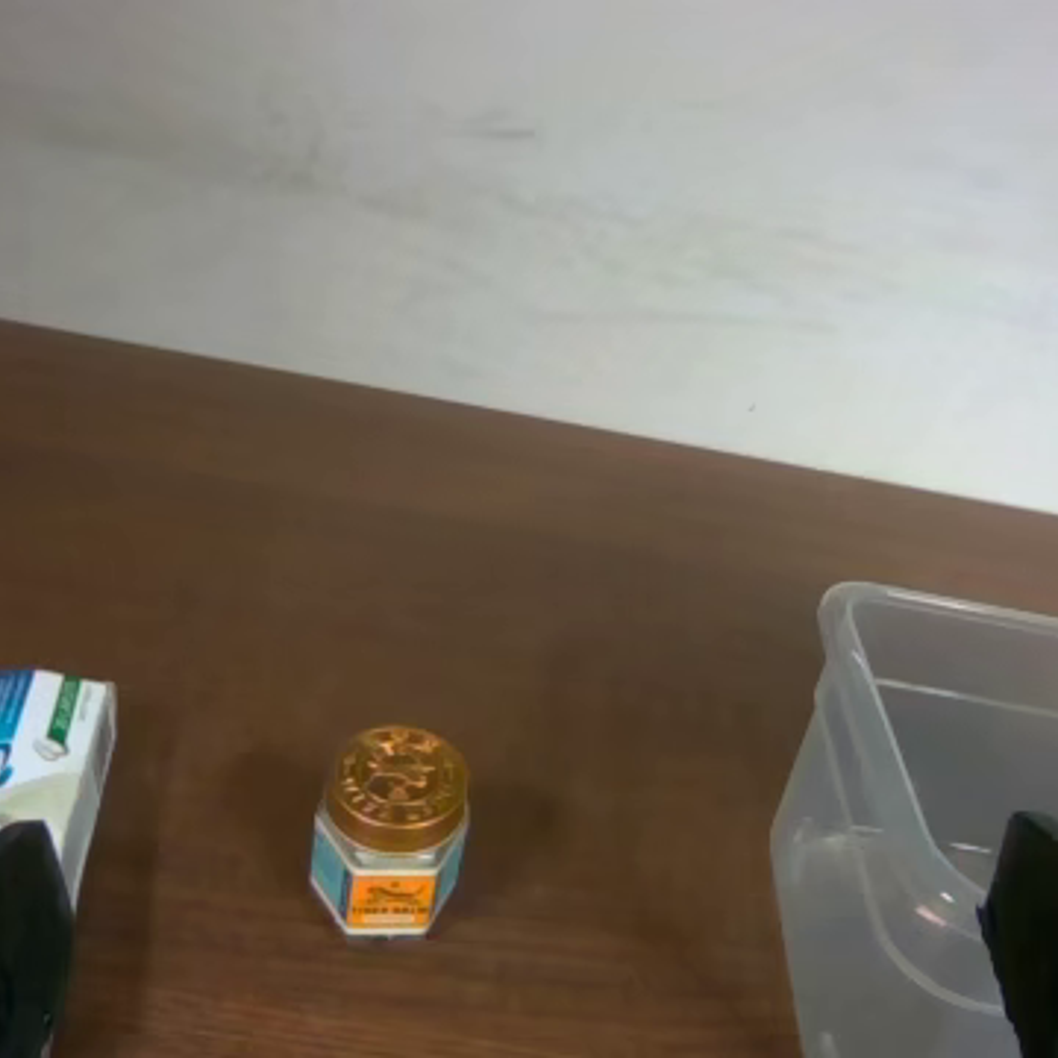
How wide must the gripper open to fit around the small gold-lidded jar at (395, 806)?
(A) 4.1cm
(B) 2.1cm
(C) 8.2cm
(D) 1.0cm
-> (A)
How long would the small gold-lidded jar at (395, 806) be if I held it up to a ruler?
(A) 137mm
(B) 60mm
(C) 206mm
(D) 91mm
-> (B)
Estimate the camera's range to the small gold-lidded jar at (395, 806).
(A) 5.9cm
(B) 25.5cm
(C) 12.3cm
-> (B)
